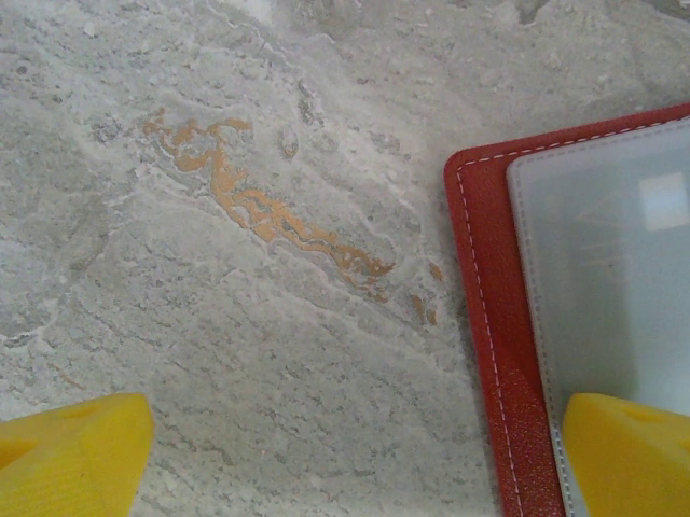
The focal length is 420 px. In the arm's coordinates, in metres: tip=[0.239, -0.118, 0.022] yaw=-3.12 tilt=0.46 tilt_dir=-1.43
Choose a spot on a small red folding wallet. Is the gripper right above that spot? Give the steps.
Small red folding wallet: pixel (475, 171)
Spot straight below the gripper: (358, 402)
Offset right in the picture ≈ 0.027 m
Offset up in the picture ≈ 0.054 m
Picture right, in the arm's axes = (cos(yaw), sin(yaw)) = (cos(-3.12), sin(-3.12)) = (-1.000, -0.022)
Picture up, in the arm's axes = (-sin(yaw), cos(yaw)) = (0.022, -1.000)
Move = offset right · picture right + offset up · picture up = 0.027 · (-1.000, -0.022) + 0.054 · (0.022, -1.000) = (-0.026, -0.055) m
Goal = tip + move = (0.239, -0.118) + (-0.026, -0.055) = (0.213, -0.173) m
Distance to move = √((-0.026)² + (-0.055)²) = 0.061 m
Lined up (within 0.02 m)? 0.061 ≥ 0.02, so no
